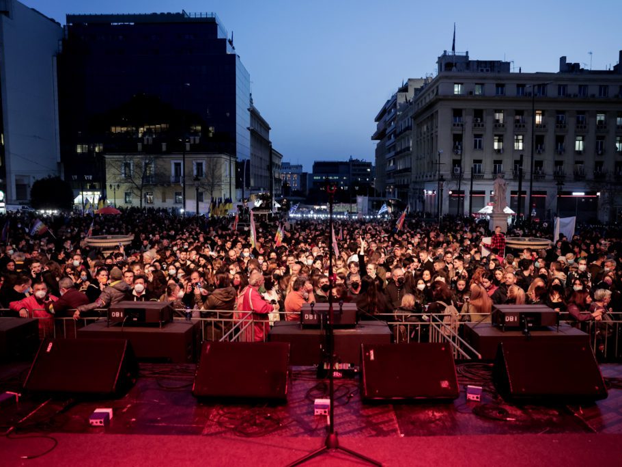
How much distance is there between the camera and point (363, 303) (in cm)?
985

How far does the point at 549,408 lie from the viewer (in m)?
6.14

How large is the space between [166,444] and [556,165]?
65656 millimetres

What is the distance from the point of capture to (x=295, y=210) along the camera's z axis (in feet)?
162

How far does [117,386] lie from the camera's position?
6.44m

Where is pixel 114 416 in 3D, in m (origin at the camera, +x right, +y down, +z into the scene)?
(-2.51, 2.34, 6.14)

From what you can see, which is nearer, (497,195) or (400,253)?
(400,253)

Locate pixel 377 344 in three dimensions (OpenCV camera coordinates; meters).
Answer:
(0.91, 1.50, 6.40)

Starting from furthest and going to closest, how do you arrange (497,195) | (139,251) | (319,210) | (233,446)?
(319,210), (497,195), (139,251), (233,446)

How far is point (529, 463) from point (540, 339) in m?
2.01

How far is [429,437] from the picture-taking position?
546 centimetres

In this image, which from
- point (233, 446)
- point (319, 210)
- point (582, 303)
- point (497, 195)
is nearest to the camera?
point (233, 446)

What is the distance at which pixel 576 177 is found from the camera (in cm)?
6052

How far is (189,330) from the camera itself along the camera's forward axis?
7685 mm

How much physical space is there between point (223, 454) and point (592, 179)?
6704cm

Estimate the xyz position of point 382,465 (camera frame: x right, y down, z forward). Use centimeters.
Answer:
(74, 242, 492)

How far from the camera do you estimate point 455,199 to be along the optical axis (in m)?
61.9

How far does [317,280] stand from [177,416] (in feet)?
18.7

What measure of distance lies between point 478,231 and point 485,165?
34801 millimetres

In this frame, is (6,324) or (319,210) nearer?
(6,324)

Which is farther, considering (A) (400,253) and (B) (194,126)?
(B) (194,126)

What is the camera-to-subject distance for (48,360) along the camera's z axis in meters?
6.66

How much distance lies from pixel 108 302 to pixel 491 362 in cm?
717
